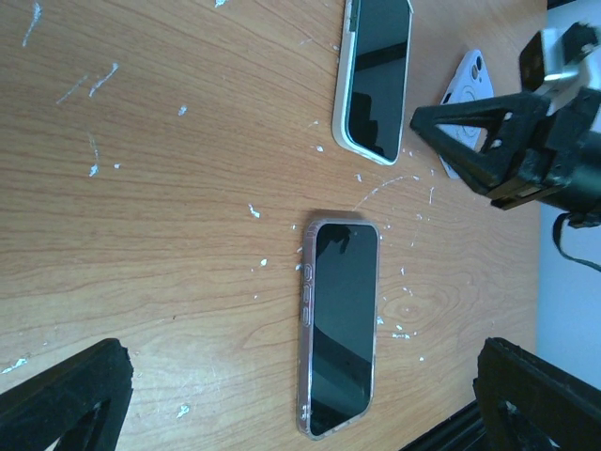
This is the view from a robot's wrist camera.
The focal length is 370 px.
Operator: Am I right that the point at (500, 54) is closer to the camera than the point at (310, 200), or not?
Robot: nope
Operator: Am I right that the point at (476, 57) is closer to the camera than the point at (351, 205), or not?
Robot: nope
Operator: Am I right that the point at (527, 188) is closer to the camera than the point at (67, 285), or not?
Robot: nope
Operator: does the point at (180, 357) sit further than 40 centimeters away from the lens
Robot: nope
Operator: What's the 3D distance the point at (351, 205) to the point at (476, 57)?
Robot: Straight line: 28.1 centimeters.
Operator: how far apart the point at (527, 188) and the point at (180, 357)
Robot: About 23.5 centimeters.
